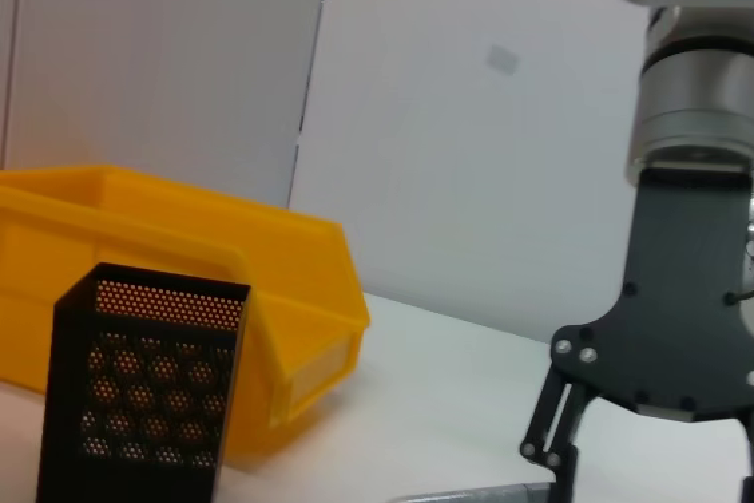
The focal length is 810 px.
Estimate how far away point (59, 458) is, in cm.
33.9
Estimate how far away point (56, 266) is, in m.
0.458
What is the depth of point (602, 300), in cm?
84.1
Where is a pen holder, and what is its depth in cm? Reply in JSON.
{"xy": [147, 341], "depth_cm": 32.9}
